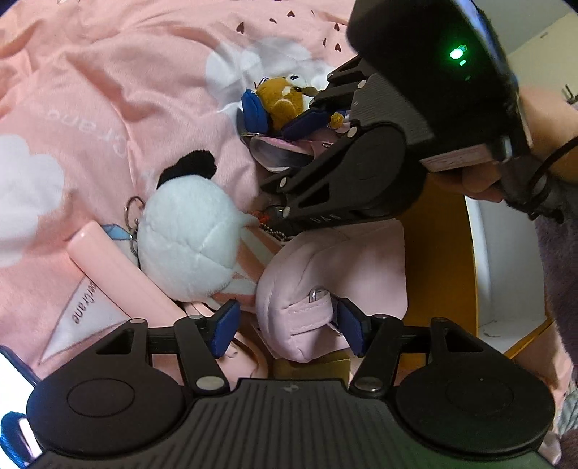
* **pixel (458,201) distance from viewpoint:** 173 mm
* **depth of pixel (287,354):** 140 mm
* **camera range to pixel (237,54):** 232 mm
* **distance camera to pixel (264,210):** 234 mm
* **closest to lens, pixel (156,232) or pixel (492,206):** pixel (156,232)
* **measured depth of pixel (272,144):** 218 mm
